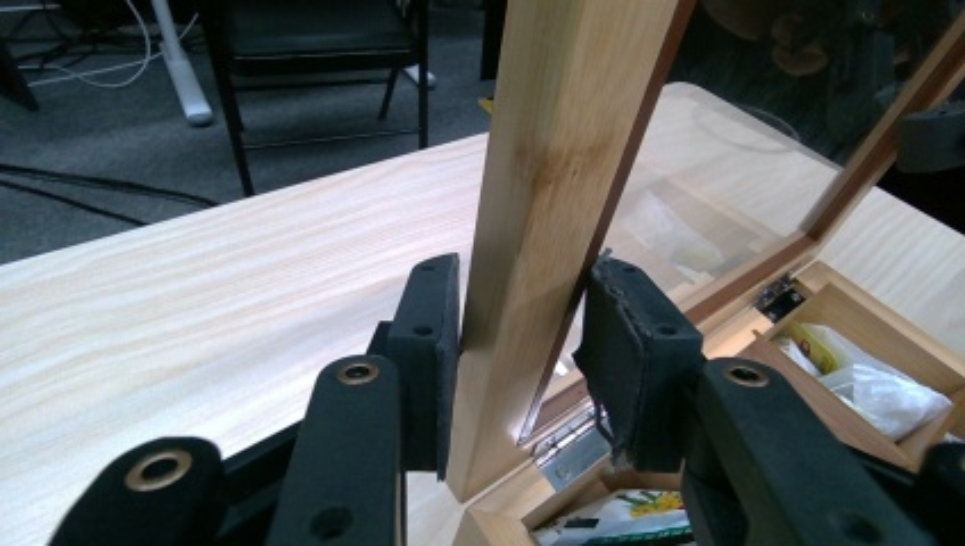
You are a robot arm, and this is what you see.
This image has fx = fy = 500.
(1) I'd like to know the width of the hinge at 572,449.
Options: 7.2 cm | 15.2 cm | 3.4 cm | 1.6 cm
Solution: 1.6 cm
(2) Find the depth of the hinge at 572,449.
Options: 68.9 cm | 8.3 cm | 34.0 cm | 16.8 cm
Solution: 16.8 cm
